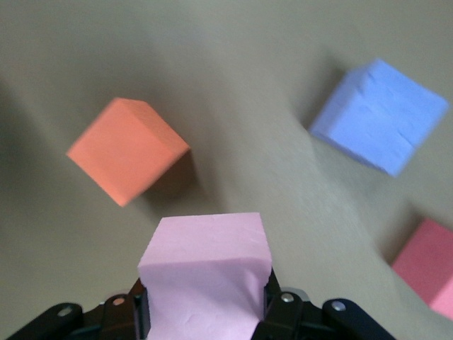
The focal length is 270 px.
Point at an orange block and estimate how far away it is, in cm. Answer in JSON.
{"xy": [128, 148], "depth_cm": 20.3}
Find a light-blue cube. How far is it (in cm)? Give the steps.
Location: (379, 115)
Edge pixels: (335, 90), (421, 143)
Apparent span = √((421 − 335)² + (143 − 90)²) = 101 px
Physical span ≈ 7.7 cm
Distance from the camera = focal length × physical span ÷ apparent span = 270 × 7.7 ÷ 101 = 20.6 cm
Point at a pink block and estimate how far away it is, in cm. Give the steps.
Location: (205, 265)
Edge pixels: (140, 276), (268, 276)
Apparent span = 268 − 140 = 128 px
Physical span ≈ 5.9 cm
Distance from the camera = focal length × physical span ÷ apparent span = 270 × 5.9 ÷ 128 = 12.4 cm
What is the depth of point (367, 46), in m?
0.238
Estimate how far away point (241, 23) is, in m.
0.240
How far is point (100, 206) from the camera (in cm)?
27.9
